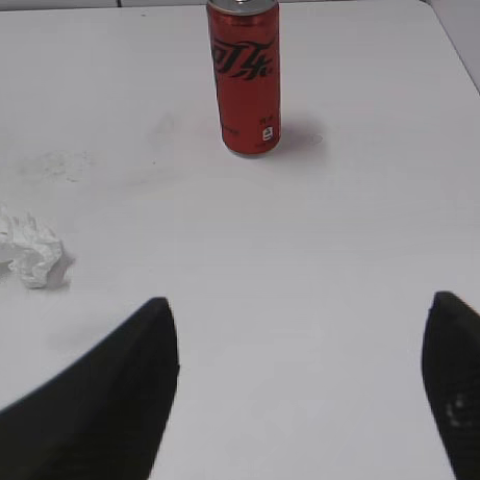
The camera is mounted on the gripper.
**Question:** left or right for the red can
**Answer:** left

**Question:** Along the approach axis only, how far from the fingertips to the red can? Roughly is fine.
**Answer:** 32 centimetres

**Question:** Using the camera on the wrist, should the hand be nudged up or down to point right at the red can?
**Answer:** up

